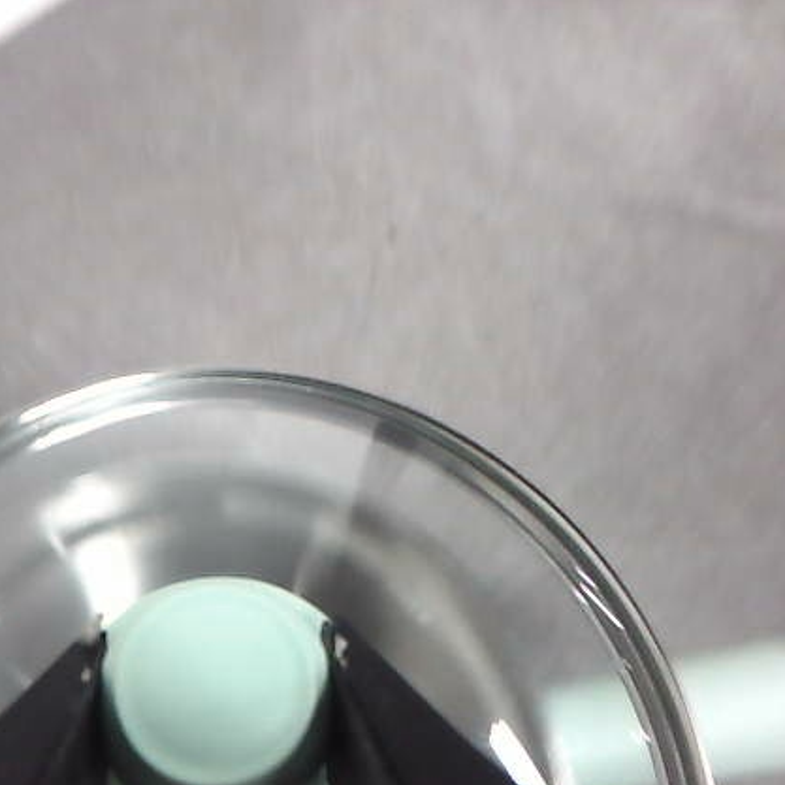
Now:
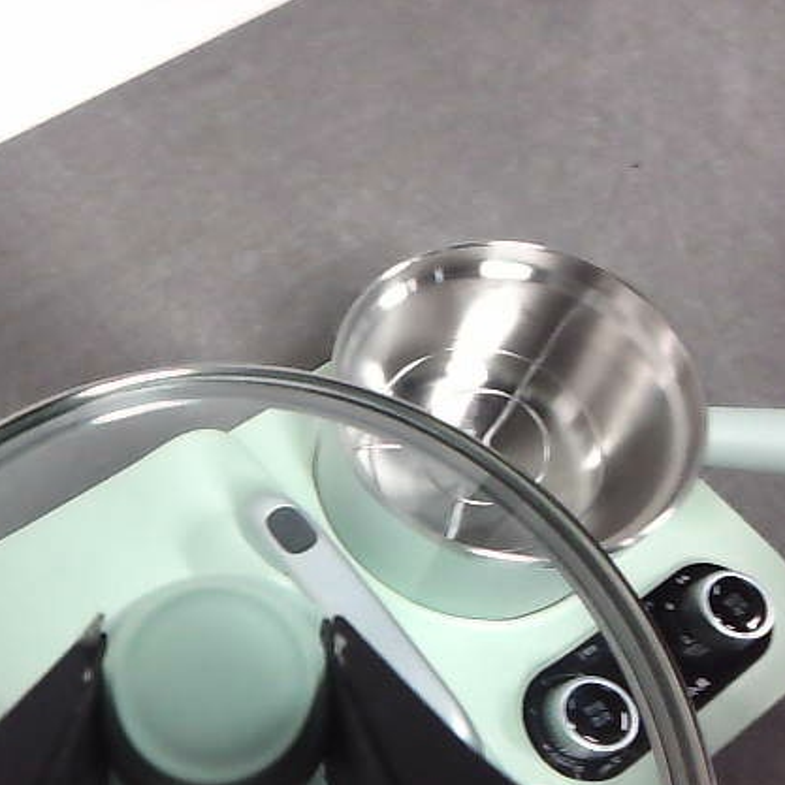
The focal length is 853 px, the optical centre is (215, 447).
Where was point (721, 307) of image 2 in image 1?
[540, 413]
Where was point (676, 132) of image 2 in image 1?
[434, 182]
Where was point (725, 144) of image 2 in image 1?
[497, 185]
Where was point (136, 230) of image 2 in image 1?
out of view
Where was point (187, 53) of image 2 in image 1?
out of view
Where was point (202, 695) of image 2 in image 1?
moved
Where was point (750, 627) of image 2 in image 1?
out of view
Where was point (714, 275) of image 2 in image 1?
[521, 369]
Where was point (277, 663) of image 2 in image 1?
moved
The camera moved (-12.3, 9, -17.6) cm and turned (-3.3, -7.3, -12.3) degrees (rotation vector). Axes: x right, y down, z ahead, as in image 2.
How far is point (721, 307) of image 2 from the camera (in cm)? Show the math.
In image 1: (540, 413)
Lens distortion: small
With the camera's turn undone = (540, 413) rotated by (3.3, 7.3, 12.3) degrees = (677, 447)
Disparity in y = 447 - 307 = 140 px
Pixels from centre = 447 - 447 = 0 px
Depth = (focal length × move down - pixels from centre × move ahead) / disparity = (853 × 9 - 0 × (-17.6)) / 140 = (7677 - 0) / 140 = 7677 / 140 = 54.8 cm
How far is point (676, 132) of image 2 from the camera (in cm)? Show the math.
In image 1: (434, 182)
Lens distortion: small
With the camera's turn undone = (434, 182) rotated by (3.3, 7.3, 12.3) degrees = (621, 182)
Disparity in x = 621 - 676 = -55 px
Pixels from centre = 621 - 215 = 406 px
Depth = (focal length × move right - pixels from centre × move ahead) / disparity = (853 × (-12.3) - 406 × (-17.6)) / (-55) = (-10491.9 - (-7145.6)) / (-55) = -3346.3 / (-55) = 60.8 cm
